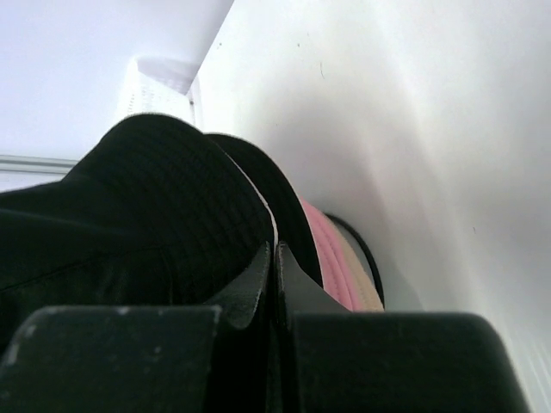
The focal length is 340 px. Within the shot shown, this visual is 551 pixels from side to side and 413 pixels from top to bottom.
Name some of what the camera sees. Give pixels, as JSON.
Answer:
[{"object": "cream hat", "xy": [366, 292]}]

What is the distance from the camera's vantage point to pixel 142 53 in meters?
0.541

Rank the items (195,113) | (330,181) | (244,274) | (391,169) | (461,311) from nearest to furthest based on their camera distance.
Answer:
(244,274), (461,311), (391,169), (330,181), (195,113)

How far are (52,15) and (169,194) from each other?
448 mm

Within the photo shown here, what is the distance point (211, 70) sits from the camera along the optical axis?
21.12 inches

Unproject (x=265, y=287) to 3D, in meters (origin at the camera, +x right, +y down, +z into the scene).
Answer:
(-0.004, 0.023, 0.097)

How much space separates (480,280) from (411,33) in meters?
0.166

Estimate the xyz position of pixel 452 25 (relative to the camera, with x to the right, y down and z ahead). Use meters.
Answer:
(0.106, -0.112, 0.203)

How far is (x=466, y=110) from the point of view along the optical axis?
0.195 meters

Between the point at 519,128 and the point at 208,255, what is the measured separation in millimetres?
172

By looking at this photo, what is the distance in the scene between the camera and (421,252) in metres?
0.217

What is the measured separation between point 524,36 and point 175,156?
0.197 m

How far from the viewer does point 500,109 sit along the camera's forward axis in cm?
17.9

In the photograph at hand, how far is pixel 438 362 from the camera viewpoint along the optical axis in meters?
0.031

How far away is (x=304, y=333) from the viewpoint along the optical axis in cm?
3.4

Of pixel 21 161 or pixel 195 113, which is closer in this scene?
pixel 195 113

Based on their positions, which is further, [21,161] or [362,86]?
[21,161]

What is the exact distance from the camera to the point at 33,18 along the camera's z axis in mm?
458
